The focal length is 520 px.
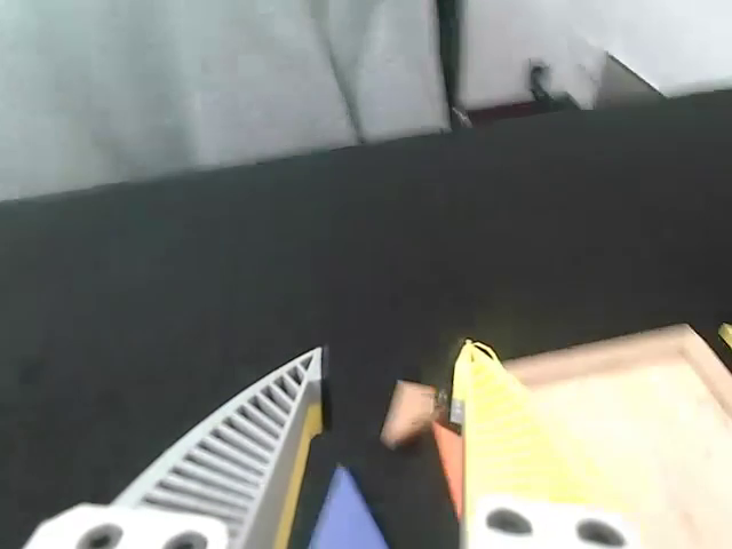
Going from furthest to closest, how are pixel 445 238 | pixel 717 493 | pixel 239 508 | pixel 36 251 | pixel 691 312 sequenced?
pixel 36 251
pixel 445 238
pixel 691 312
pixel 717 493
pixel 239 508

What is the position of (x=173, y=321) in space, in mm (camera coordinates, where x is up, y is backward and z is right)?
(-36, -342, -119)

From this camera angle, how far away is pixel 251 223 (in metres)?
0.40

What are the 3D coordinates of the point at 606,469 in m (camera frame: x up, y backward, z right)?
(-0.093, -0.242, 0.117)

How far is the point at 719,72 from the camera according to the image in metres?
1.02

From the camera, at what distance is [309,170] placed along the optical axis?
443mm

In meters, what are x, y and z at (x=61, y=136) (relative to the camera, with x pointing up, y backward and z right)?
(0.136, -0.541, -0.303)

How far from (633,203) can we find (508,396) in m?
0.31

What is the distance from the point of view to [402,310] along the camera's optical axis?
1.062 ft

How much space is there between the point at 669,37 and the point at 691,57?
71mm

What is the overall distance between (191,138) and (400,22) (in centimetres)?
25.1

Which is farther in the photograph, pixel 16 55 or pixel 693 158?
pixel 16 55

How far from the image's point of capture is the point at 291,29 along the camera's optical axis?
50.9 cm

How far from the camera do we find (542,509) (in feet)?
0.24

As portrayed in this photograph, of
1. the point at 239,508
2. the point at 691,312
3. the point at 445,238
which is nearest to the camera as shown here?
the point at 239,508

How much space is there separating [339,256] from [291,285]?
0.04m

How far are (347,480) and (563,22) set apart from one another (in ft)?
4.74

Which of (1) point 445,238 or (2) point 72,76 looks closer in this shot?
(1) point 445,238

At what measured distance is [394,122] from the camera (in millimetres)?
594

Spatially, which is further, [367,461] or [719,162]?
[719,162]

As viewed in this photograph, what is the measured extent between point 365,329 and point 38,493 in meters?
0.19

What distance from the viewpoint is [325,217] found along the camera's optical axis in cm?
39.8

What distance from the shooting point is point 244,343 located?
1.055ft
